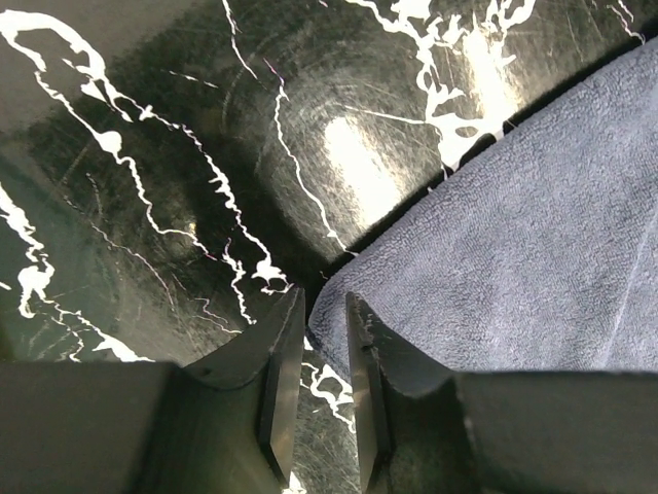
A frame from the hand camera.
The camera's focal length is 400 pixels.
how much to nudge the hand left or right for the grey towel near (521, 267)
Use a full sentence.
The off-center distance of the grey towel from the gripper centerline is 87 mm right.
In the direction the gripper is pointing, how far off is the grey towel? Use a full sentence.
The forward distance from the fingertips along the gripper's axis to the grey towel is 28 mm.
